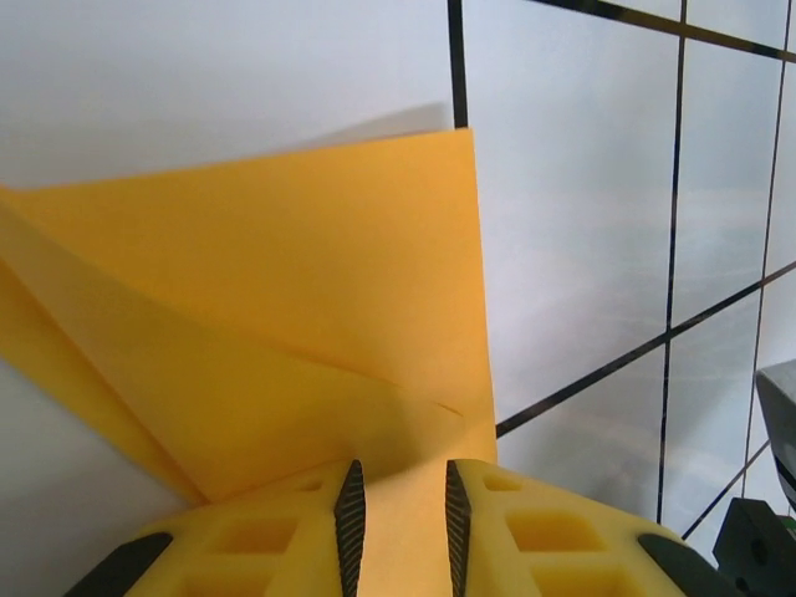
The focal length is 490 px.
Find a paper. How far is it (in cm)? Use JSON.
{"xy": [255, 322], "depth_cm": 7.6}
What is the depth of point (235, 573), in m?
0.058
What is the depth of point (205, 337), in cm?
7.2
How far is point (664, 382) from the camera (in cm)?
17.9
